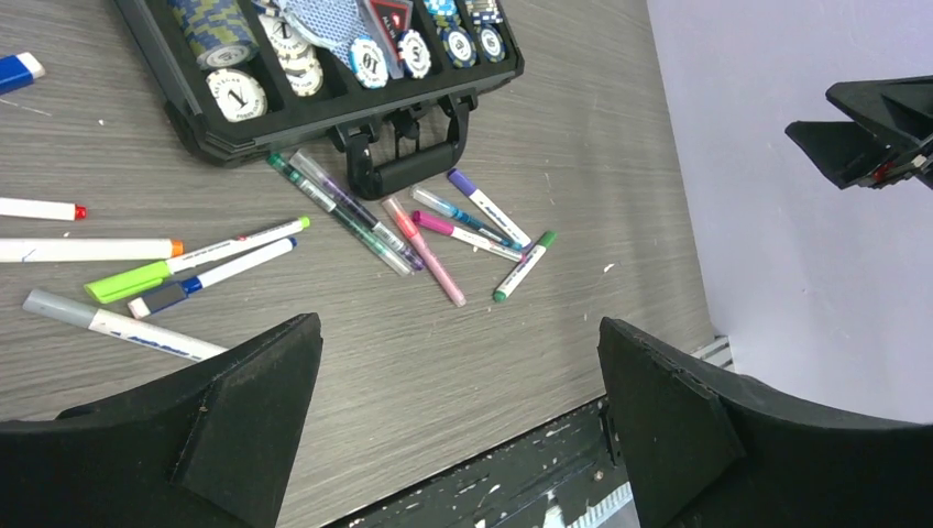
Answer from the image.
In this image, how far are the gripper's fingertips from the lime pen at (141, 279)? Use metres. 0.230 m.
In this image, how far are the gripper's fingertips from the grey cap? Use metres. 0.242 m.
In this image, how far are the gripper's fingertips from the pink highlighter at (409, 230)? Use metres. 0.274 m.
In this image, how far are the gripper's fingertips from the purple-capped pen at (313, 171)? Use metres. 0.260 m.
